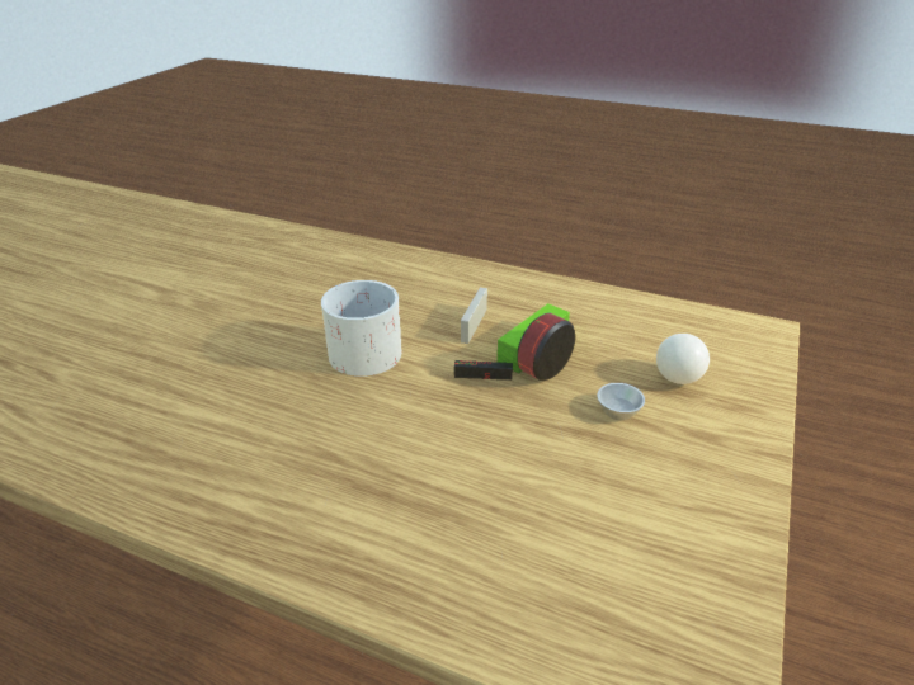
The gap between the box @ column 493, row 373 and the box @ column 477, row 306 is 7cm.
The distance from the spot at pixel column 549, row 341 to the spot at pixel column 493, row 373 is 9cm.
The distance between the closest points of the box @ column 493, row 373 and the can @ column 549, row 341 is 1cm.
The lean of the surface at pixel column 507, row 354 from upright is 0°.
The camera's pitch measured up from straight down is 55°.
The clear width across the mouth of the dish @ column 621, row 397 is 5cm.
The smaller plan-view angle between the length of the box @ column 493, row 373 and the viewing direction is 85°.
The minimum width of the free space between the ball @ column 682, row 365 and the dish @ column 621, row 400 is 5cm.
